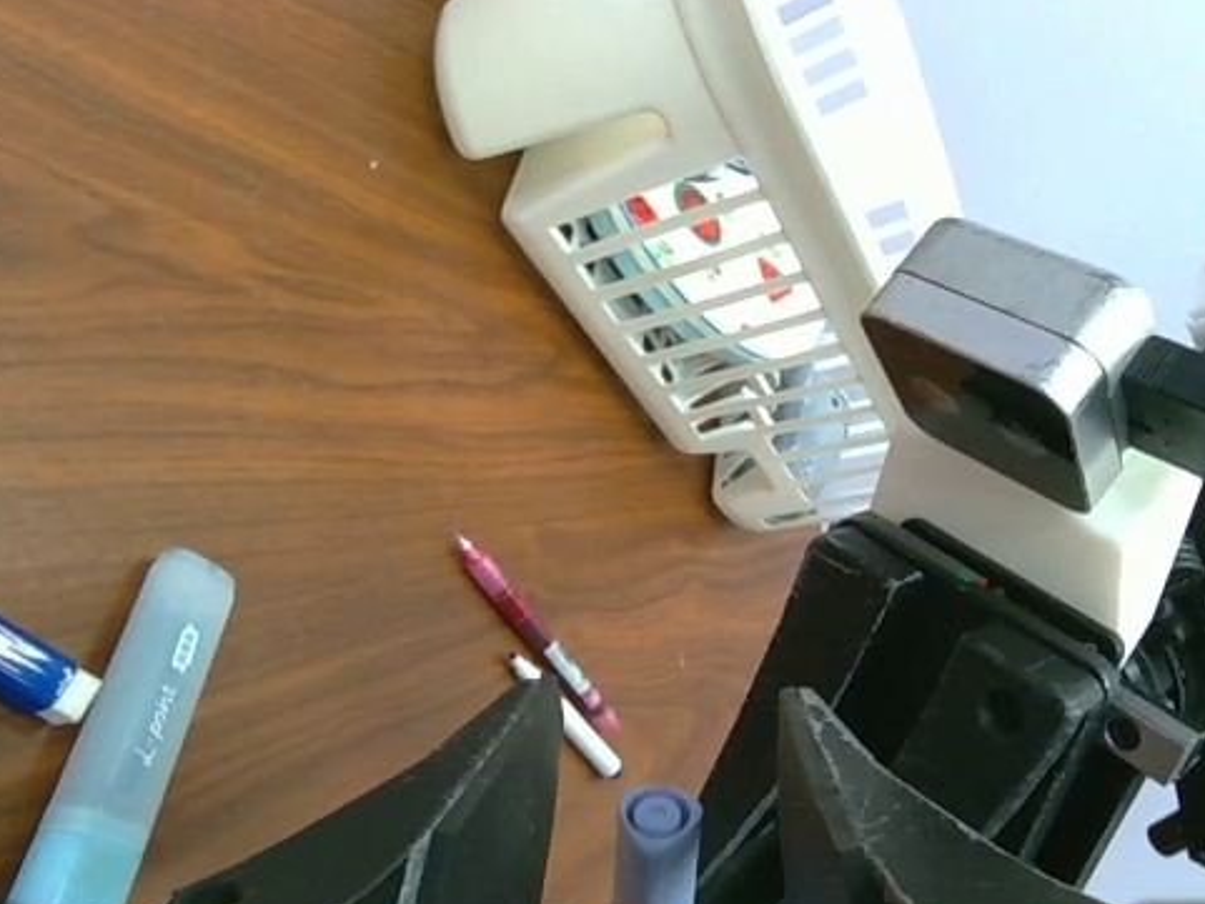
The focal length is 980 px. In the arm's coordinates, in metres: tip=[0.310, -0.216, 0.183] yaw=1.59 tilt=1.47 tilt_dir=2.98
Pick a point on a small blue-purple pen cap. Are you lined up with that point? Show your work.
Small blue-purple pen cap: pixel (657, 837)
Where the gripper would land if lowered straight down: (50, 829)
Offset right in the image ≈ -0.005 m (measured in the arm's xy plane; from this camera angle, the point appears right of the landing spot)
Offset up in the image ≈ -0.021 m
Image right, in the arm's axes = (cos(yaw), sin(yaw)) = (cos(1.59), sin(1.59)) = (-0.019, 1.000)
Image up, in the arm's axes = (-sin(yaw), cos(yaw)) = (-1.000, -0.019)
Move = offset right · image right + offset up · image up = -0.005 · (-0.019, 1.000) + (-0.021) · (-1.000, -0.019) = (0.021, -0.005) m
New position = tip + move = (0.310, -0.216) + (0.021, -0.005) = (0.331, -0.221) m
Length of the move = √(0.021² + (-0.005)²) = 0.022 m
Lined up (within 0.02 m)? 0.022 ≥ 0.02, so no
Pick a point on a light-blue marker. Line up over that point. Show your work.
Light-blue marker: pixel (78, 875)
Where the gripper would land if lowered straight down: (50, 829)
Offset right in the image ≈ 0.008 m
Offset up in the image ≈ -0.009 m
Image right, in the arm's axes = (cos(yaw), sin(yaw)) = (cos(1.59), sin(1.59)) = (-0.019, 1.000)
Image up, in the arm's axes = (-sin(yaw), cos(yaw)) = (-1.000, -0.019)
Move = offset right · image right + offset up · image up = 0.008 · (-0.019, 1.000) + (-0.009) · (-1.000, -0.019) = (0.009, 0.008) m
New position = tip + move = (0.310, -0.216) + (0.009, 0.008) = (0.319, -0.208) m
Length of the move = √(0.009² + 0.008²) = 0.012 m
Lined up to begin with (within 0.02 m)? 0.012 < 0.02, so yes
